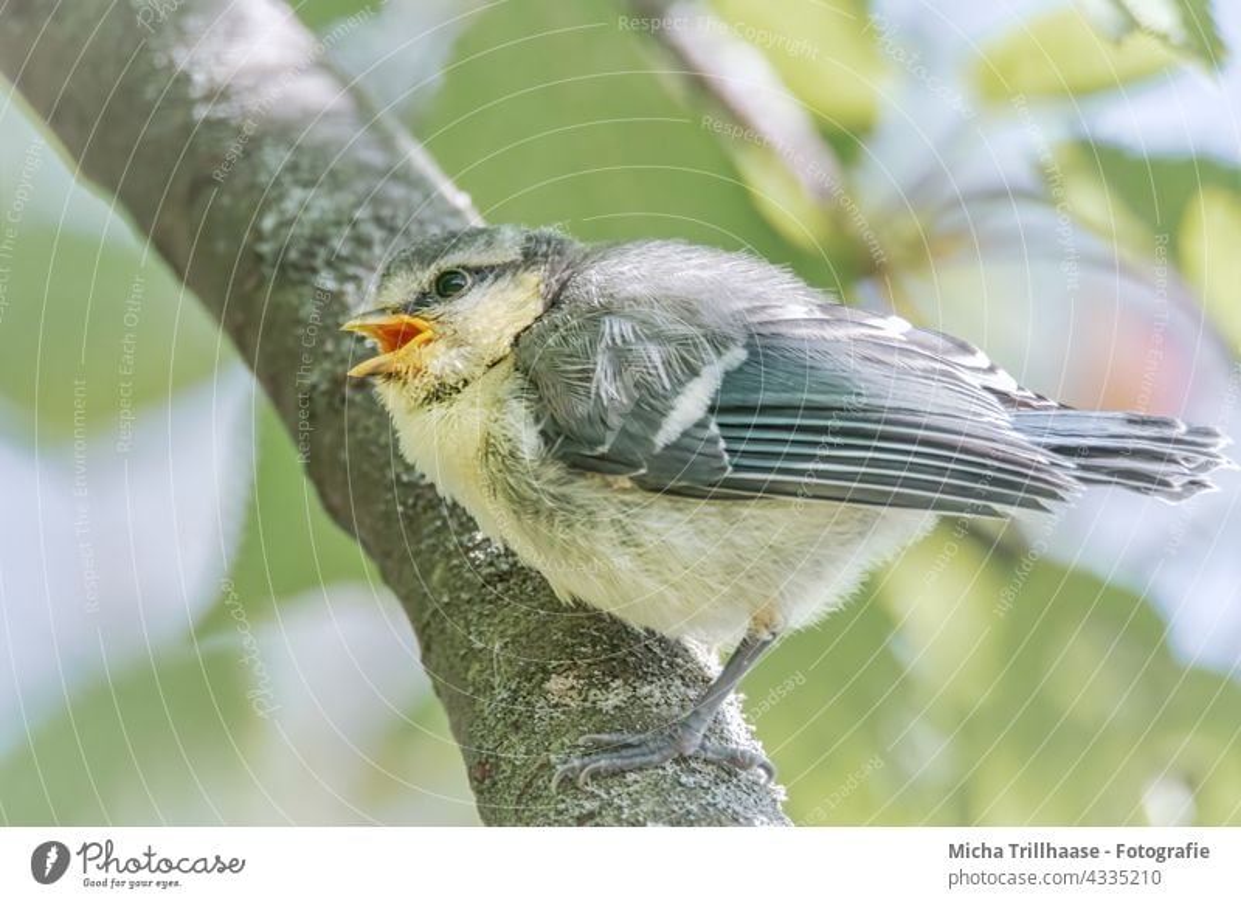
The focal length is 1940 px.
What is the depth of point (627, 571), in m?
0.211
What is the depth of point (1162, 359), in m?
0.240
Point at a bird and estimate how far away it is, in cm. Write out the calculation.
Position in the image: (715, 436)
Edges: (349, 374), (1206, 486)
Size in the image = √((1206 - 349)² + (486 - 374)²) = 864 px
Real size ≈ 9.6 cm
Depth = focal length × real size / size in the image = 1940 × 9.6 / 864 = 21.6 cm
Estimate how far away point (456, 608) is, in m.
0.221
